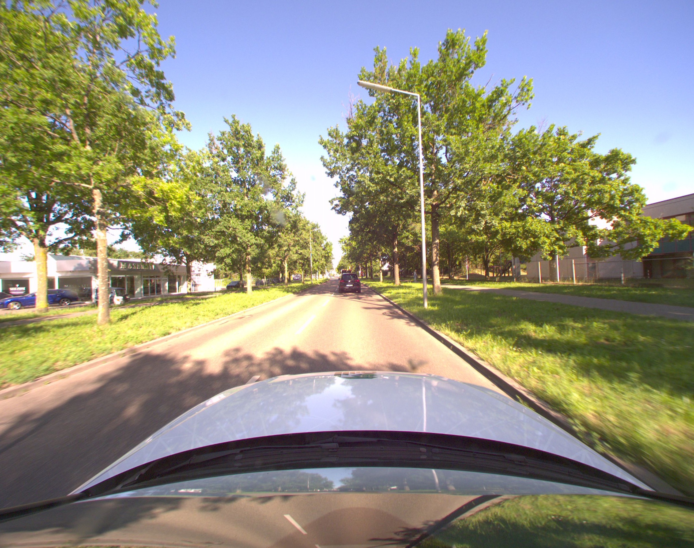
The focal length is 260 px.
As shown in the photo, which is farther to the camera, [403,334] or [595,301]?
[595,301]

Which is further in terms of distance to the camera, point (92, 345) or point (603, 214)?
point (603, 214)

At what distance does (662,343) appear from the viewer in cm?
442

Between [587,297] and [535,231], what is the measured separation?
8.42 meters

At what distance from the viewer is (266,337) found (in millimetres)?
6579

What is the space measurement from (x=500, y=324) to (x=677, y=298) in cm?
688

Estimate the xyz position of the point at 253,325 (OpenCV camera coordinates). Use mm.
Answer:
(-3220, 1709, 8472)

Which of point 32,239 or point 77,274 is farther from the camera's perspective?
point 77,274

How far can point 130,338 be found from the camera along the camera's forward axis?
253 inches

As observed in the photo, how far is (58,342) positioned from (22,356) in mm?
1728

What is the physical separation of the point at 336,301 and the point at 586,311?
1072 cm

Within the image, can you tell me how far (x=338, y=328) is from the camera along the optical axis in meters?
7.40

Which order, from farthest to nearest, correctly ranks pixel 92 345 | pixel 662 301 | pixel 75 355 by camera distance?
pixel 662 301 > pixel 92 345 > pixel 75 355

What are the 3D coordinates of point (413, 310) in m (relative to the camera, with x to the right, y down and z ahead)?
(2.24, 1.37, 9.50)

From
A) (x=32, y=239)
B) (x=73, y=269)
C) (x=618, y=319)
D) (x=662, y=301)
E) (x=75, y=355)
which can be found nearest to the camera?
(x=75, y=355)

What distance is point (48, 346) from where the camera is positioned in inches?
241

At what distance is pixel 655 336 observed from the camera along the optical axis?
197 inches

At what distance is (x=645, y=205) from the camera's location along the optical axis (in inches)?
693

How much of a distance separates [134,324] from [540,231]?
22.4 metres

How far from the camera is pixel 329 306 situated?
12.6 metres

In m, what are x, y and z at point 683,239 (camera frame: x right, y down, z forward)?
(32.35, -3.21, 25.30)

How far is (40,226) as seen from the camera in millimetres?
13717

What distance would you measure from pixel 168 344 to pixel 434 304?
8845 mm
